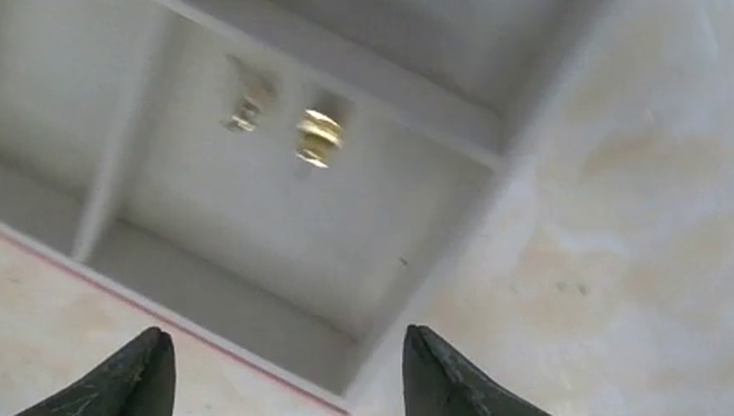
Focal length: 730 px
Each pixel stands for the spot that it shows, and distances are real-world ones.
1. Compute the norm of the vector from the spot at 470,91 to the spot at 391,341. Tell me briefly.
approx 81 mm
2. Tell me the distance from the camera to the spot at 470,91. Tell me briefly.
Looks like 180 mm.
3. Tell me the distance from the viewpoint to the spot at 572,227. Answer in a sentence.
The camera is 192 mm from the spot at 572,227.
4. Distance of the spot at 218,369 from the lens? Tell me briefly.
Estimated at 239 mm.
